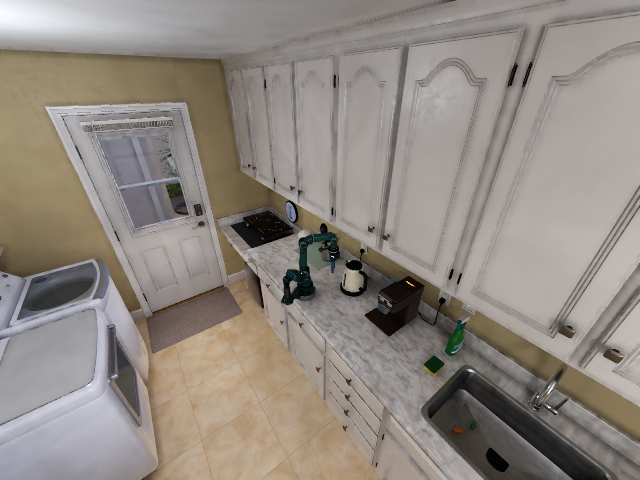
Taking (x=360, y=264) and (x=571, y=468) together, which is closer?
(x=571, y=468)

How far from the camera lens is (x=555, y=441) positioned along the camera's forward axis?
1127mm

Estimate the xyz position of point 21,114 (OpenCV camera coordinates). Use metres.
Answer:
(-2.101, -0.883, 1.835)

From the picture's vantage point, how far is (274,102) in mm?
1859

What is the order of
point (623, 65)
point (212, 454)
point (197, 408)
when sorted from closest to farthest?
point (623, 65)
point (212, 454)
point (197, 408)

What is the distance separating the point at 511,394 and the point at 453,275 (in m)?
0.714

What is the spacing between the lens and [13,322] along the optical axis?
1.597 meters

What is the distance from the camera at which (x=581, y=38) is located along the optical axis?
0.617 m

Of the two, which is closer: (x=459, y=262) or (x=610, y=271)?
(x=610, y=271)

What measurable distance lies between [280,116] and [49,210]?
2042 mm

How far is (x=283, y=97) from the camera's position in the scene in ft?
5.728

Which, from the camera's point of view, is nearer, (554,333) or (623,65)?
(623,65)

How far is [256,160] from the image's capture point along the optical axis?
2.416 meters

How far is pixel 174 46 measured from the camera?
1628mm

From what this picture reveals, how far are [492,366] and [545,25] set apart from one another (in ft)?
4.797

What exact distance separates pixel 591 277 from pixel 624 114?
0.422m

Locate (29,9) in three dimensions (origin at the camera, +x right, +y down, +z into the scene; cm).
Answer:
(-95.4, -75.7, 85.6)

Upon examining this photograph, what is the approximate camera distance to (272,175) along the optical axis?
7.335 ft

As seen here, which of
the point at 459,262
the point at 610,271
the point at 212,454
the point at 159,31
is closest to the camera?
the point at 610,271

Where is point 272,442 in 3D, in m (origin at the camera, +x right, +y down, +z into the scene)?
(-0.345, 1.471, 1.894)

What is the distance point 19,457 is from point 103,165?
6.432ft

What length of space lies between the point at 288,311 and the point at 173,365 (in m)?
1.300

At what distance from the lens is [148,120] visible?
2211 mm
